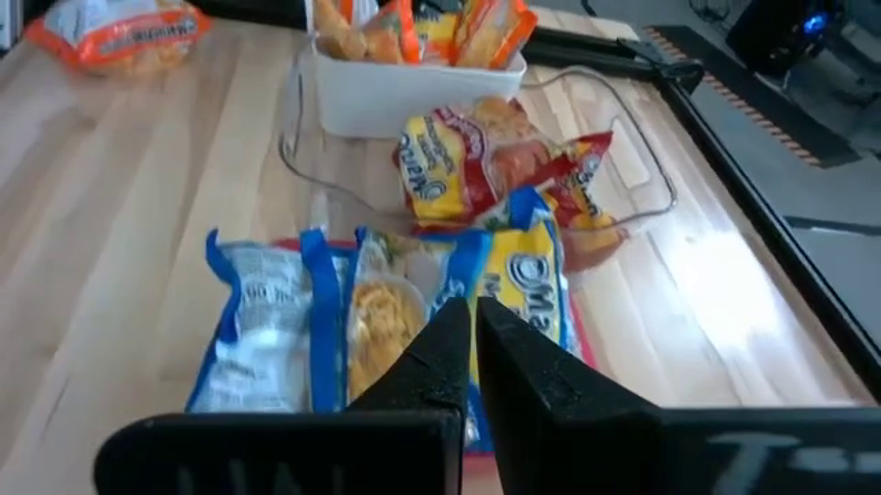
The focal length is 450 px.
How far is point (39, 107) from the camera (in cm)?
36.8
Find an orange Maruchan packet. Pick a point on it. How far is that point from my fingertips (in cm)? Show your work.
Where the fingertips would meet: at (480, 324), depth ≈ 10.9 cm
Orange Maruchan packet: at (124, 36), depth ≈ 39.2 cm
Ahead = object depth - fingertip depth = 39.2 - 10.9 = 28.3 cm
Right of the fingertips ≈ -28.5 cm
Down from the fingertips ≈ -20.5 cm
Total distance = sqrt(ahead^2 + right^2 + down^2) = sqrt(28.3^2 + (-28.5)^2 + (-20.5)^2) = 45.1 cm
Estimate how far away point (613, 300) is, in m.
0.366
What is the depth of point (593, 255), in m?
0.324
